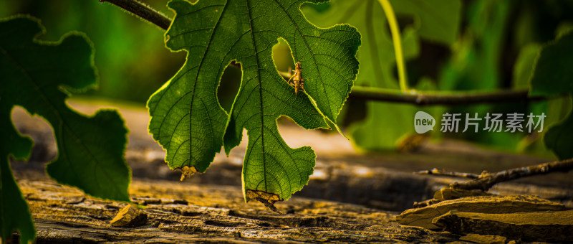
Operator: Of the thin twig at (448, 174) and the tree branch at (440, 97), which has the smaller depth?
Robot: thin twig
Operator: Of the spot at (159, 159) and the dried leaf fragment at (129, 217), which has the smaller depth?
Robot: dried leaf fragment at (129, 217)
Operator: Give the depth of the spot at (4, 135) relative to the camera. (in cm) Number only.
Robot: 28.3
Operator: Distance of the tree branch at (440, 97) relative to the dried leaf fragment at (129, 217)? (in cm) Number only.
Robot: 25.9
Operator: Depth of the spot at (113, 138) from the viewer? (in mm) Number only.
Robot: 286
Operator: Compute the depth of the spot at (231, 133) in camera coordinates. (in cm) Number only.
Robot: 31.2
